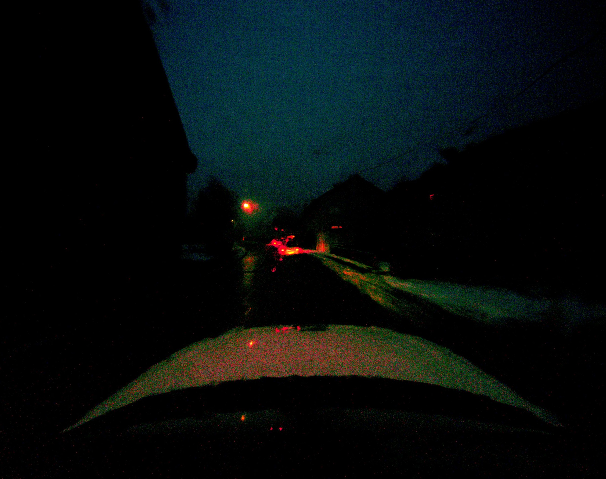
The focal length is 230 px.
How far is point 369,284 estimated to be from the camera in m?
7.02

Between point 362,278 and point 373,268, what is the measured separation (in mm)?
2667

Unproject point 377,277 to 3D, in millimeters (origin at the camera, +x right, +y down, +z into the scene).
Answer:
(2617, 1436, 8399)

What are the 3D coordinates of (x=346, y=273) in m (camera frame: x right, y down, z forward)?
(1.63, 1.47, 9.43)

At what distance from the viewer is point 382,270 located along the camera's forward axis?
34.1 feet

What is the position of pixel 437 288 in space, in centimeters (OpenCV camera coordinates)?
(393, 148, 683)

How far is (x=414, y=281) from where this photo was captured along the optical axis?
7.74 meters

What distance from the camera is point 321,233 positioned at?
86.1ft

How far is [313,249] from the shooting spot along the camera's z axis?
28726 millimetres

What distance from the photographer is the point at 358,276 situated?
8.57 m

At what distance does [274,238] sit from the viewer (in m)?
32.2

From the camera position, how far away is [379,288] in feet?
21.2

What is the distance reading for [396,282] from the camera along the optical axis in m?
7.34

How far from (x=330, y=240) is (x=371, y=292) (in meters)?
17.0
